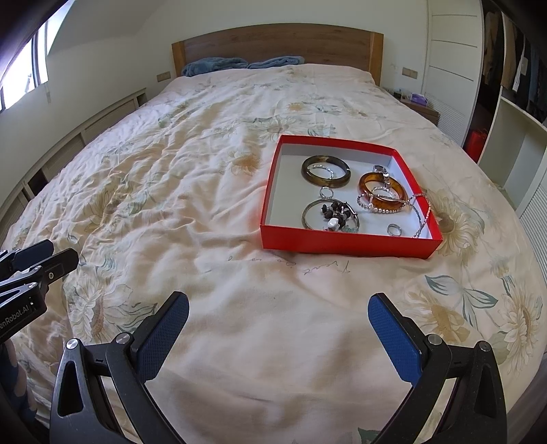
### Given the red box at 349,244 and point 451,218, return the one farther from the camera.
Point 451,218

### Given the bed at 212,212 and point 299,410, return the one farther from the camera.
The bed at 212,212

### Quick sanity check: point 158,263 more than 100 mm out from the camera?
Yes

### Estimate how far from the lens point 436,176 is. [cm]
About 30.0 cm

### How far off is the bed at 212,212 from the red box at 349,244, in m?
About 0.179 m

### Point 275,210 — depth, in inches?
About 10.4 in

